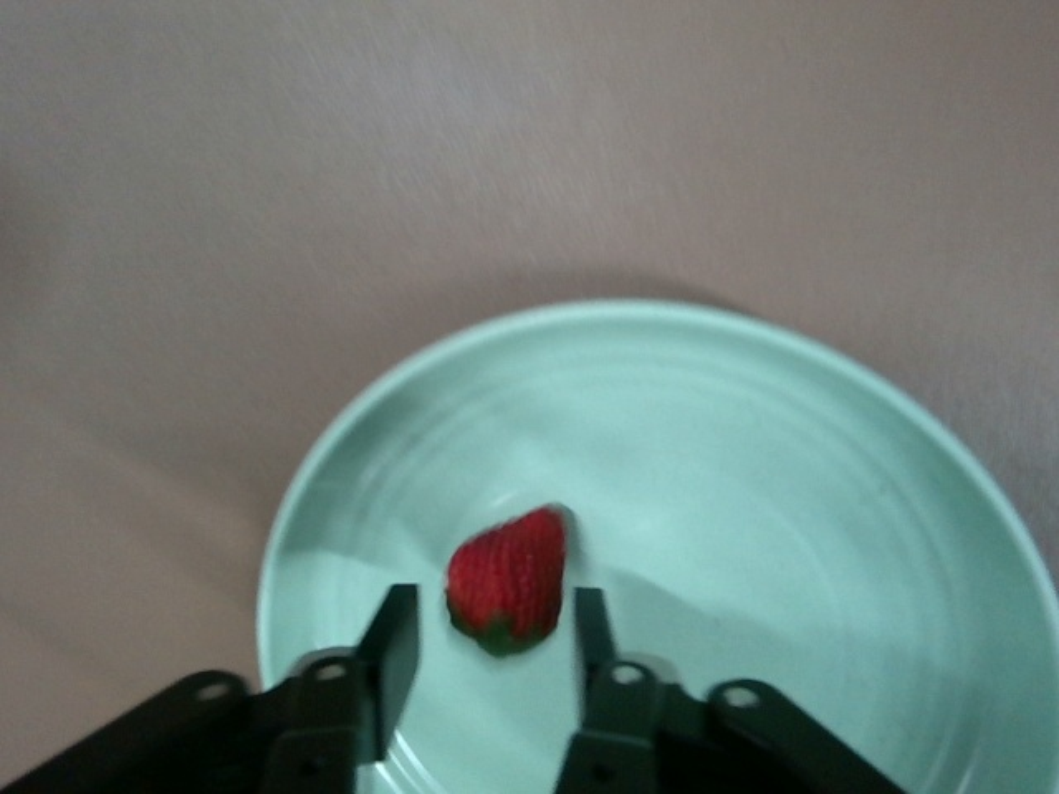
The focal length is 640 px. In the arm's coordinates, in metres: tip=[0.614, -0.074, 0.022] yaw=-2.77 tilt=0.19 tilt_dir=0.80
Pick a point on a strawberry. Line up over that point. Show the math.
Strawberry: pixel (505, 571)
Where the gripper would land: (514, 600)
Offset right in the picture ≈ 0.007 m
Offset up in the picture ≈ 0.029 m
Picture right, in the arm's axes = (cos(yaw), sin(yaw)) = (cos(-2.77), sin(-2.77)) = (-0.932, -0.363)
Picture up, in the arm's axes = (-sin(yaw), cos(yaw)) = (0.363, -0.932)
Move = offset right × picture right + offset up × picture up = 0.007 × (-0.932, -0.363) + 0.029 × (0.363, -0.932) = (0.004, -0.030) m
Goal = tip + move = (0.614, -0.074) + (0.004, -0.030) = (0.618, -0.104) m
Length of the move = √(0.004² + (-0.030)²) = 0.030 m
Lined up to begin with (within 0.02 m)? 0.030 ≥ 0.02, so no
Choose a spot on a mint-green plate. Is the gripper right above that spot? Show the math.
Mint-green plate: pixel (788, 530)
Where the gripper would land: (514, 600)
Offset right in the picture ≈ 0.074 m
Offset up in the picture ≈ 0.028 m
Picture right, in the arm's axes = (cos(yaw), sin(yaw)) = (cos(-2.77), sin(-2.77)) = (-0.932, -0.363)
Picture up, in the arm's axes = (-sin(yaw), cos(yaw)) = (0.363, -0.932)
Move = offset right × picture right + offset up × picture up = 0.074 × (-0.932, -0.363) + 0.028 × (0.363, -0.932) = (-0.059, -0.053) m
Goal = tip + move = (0.614, -0.074) + (-0.059, -0.053) = (0.555, -0.127) m
Length of the move = √((-0.059)² + (-0.053)²) = 0.079 m
Lined up (within 0.02 m)? 0.079 ≥ 0.02, so no
